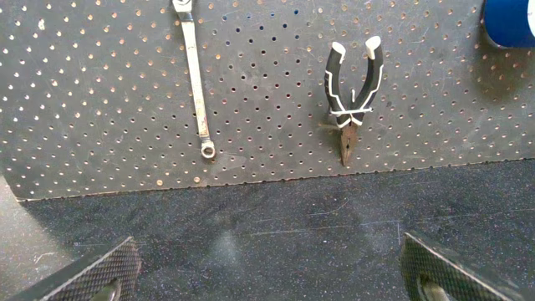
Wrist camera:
left/right distance from the fingertips to the pliers @ column 349, row 113
Use cm.
right by 8.3
How far to the left or right of where the gripper is pointing is the long silver wrench in cm?
left by 8.5
Estimate how much forward motion is left before the fingertips draw level with the pegboard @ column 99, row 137. Use cm. Just the number.
23.4
